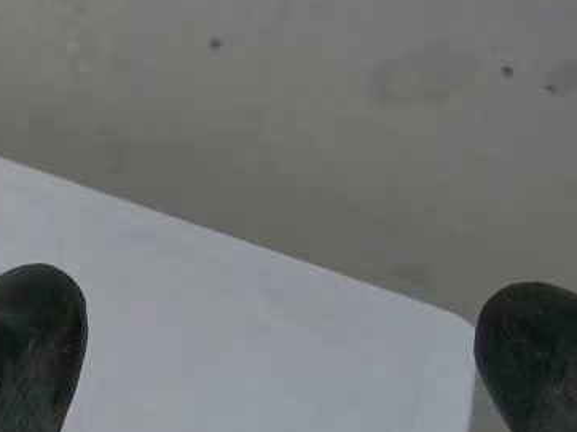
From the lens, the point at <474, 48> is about 48.6 cm away.
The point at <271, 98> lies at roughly 53.6 cm from the camera.
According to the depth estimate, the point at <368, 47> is 50.5 cm from the camera.
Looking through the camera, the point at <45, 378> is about 8.0 cm away.
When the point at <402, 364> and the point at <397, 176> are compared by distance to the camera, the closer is the point at <402, 364>.
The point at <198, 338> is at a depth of 34.0 cm.
